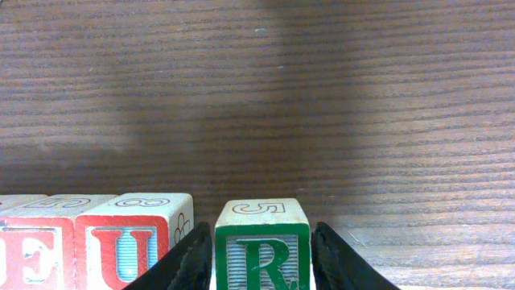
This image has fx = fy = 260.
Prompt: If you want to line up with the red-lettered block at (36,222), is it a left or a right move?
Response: left

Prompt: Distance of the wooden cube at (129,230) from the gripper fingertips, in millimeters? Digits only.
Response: 43

